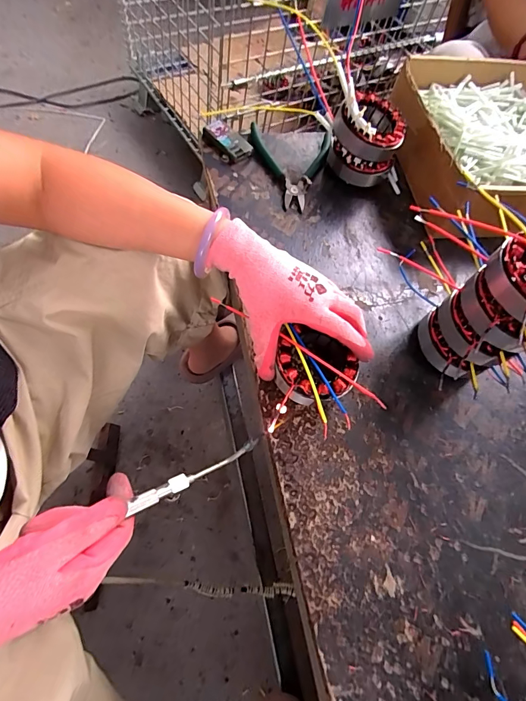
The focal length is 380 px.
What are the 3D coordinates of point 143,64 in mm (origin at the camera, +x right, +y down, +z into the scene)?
(-383, -918, 1215)

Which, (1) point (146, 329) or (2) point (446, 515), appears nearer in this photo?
(2) point (446, 515)

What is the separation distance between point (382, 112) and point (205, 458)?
74.6cm

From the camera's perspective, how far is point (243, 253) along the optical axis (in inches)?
13.39

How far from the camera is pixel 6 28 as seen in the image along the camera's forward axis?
1.491 metres

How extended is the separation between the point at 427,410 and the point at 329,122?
15.08 inches

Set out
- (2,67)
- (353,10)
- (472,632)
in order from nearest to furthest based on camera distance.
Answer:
1. (472,632)
2. (353,10)
3. (2,67)

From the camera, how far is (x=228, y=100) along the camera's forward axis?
0.937 meters

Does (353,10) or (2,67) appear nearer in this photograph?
(353,10)

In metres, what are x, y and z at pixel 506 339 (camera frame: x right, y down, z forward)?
(0.219, -0.010, 0.340)

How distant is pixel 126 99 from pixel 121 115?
0.064 m

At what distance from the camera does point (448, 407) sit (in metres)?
0.419

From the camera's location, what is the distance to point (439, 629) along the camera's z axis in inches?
12.96

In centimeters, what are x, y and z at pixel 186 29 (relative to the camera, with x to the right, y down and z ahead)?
(-20.8, -87.2, 102.7)

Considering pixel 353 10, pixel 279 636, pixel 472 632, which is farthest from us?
pixel 353 10

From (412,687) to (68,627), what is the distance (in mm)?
332

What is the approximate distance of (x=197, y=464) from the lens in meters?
0.879

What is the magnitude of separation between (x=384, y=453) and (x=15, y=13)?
2.166 metres

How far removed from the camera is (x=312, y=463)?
36.9cm

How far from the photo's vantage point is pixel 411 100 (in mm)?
496

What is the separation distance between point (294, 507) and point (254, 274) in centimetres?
21.7

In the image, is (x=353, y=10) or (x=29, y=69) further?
(x=29, y=69)

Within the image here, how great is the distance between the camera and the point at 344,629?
1.041 ft
